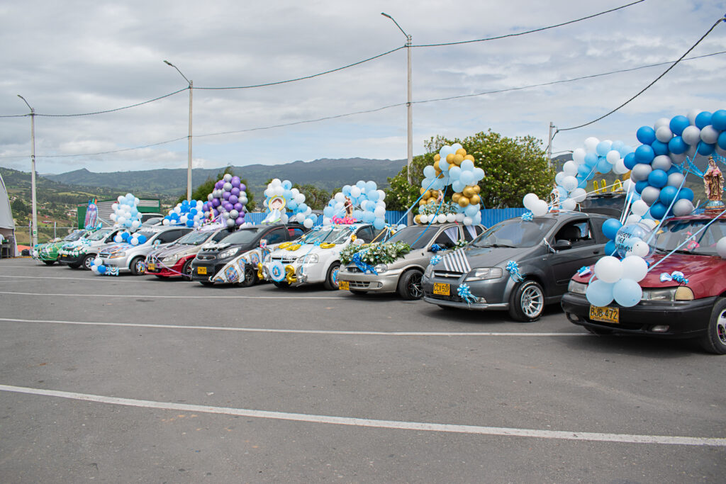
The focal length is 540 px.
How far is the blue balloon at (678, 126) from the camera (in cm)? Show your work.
Edge pixels: (686, 117), (673, 133)
True size ≈ 29.0 cm
Size in the image = √((686 − 673)² + (133 − 117)²) = 21 px
Distance from the camera = focal length × true size ÷ size in the image = 540 × 29.0 ÷ 21 = 745.7 cm
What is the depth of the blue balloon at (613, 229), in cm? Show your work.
Edge pixels: (617, 219), (606, 237)
True size ≈ 30.7 cm
Size in the image = √((617 − 606)² + (237 − 219)²) = 21 px
Distance from the camera = focal length × true size ÷ size in the image = 540 × 30.7 ÷ 21 = 789.4 cm
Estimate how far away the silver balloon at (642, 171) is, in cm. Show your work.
Edge pixels: (631, 170), (652, 170)
True size ≈ 29.7 cm
Size in the image = 652 − 631 = 21 px
Distance from the camera = focal length × true size ÷ size in the image = 540 × 29.7 ÷ 21 = 763.7 cm
